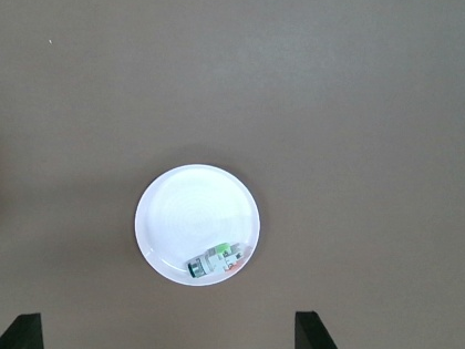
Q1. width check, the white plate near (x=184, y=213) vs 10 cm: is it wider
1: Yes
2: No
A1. 1

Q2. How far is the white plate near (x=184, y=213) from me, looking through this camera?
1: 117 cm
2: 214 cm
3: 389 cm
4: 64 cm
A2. 4

